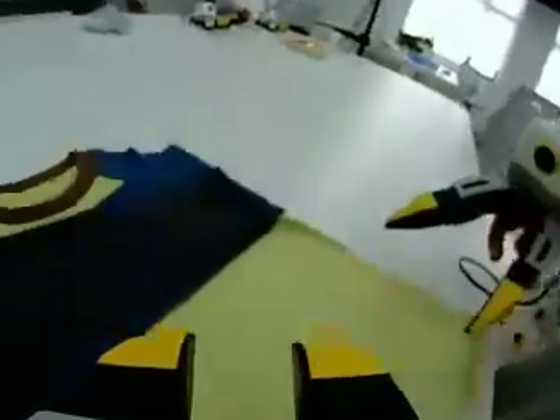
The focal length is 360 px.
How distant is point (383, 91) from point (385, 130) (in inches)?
18.15

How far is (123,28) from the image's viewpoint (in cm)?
79.4

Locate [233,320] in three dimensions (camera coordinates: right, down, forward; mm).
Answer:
(-32, 78, 246)

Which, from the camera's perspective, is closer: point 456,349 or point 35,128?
point 456,349

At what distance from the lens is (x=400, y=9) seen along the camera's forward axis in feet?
15.971

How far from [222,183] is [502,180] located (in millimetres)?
275

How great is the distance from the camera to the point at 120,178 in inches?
12.85

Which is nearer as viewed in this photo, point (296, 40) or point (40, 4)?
point (296, 40)

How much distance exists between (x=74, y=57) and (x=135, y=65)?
0.126m

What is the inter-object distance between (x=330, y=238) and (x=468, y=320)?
0.563ft

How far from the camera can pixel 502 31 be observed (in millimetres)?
4436

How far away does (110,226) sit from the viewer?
0.273 metres

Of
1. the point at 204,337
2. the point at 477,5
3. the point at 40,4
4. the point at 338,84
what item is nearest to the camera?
the point at 204,337

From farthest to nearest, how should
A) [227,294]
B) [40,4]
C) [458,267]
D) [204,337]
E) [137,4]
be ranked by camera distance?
1. [40,4]
2. [137,4]
3. [458,267]
4. [227,294]
5. [204,337]

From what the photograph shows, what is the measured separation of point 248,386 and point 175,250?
12.5 cm

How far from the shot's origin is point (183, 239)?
29.2 centimetres

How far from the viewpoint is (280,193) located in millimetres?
406

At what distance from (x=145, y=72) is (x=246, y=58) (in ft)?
1.229

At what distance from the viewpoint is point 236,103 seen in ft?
1.957

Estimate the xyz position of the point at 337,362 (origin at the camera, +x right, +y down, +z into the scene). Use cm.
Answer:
(1.5, 3.9, 8.7)

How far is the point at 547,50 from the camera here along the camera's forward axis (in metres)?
4.248

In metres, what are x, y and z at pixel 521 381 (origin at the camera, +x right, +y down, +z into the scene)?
(0.225, 0.162, 0.253)
